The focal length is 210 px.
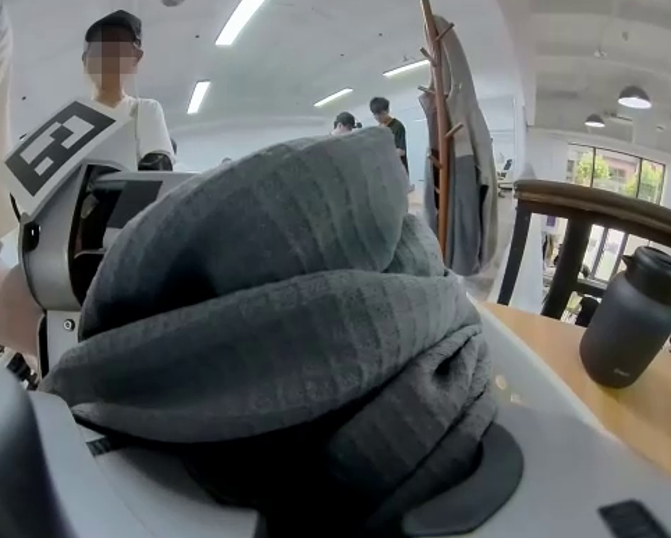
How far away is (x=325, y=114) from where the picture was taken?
462.8 centimetres

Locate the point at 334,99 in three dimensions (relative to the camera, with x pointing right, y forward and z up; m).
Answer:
(-0.072, 4.416, 4.160)

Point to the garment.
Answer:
(281, 294)

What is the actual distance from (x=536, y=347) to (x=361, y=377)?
0.425m

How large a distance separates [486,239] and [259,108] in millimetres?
5348

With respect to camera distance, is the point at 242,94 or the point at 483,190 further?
the point at 242,94

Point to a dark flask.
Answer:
(629, 322)

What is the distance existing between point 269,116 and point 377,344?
5.659 m

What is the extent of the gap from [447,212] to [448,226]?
0.190 ft

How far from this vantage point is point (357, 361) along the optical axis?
64mm

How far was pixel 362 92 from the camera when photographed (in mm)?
4105

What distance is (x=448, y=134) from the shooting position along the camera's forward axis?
62.8 cm

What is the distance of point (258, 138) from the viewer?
4.294 m

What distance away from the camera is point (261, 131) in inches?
167.72

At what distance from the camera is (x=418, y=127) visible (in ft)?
13.194

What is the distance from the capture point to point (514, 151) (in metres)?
3.421

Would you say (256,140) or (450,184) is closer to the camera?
(450,184)

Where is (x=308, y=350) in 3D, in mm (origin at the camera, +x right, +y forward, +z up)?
(-8, 61, -25)

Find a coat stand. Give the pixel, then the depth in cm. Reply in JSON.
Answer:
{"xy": [441, 147], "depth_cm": 66.9}

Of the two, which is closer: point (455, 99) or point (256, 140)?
point (455, 99)
